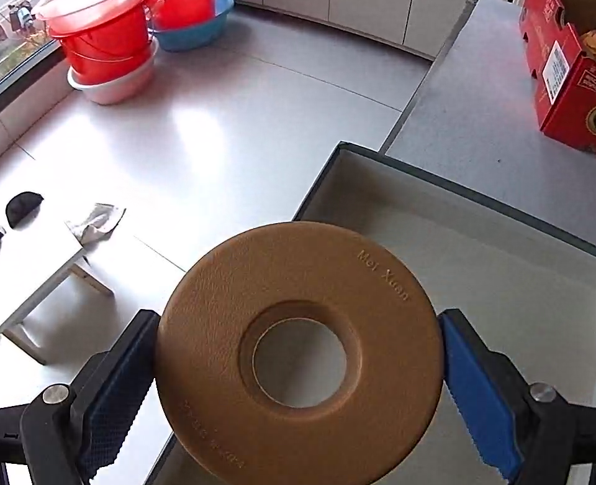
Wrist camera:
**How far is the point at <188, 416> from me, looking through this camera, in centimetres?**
About 9.4 centimetres from the camera.

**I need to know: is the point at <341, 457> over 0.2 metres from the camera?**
no

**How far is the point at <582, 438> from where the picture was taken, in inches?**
Around 2.3 inches.

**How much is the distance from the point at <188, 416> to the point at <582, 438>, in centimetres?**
That's roughly 9.9 centimetres.

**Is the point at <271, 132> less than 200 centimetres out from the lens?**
yes

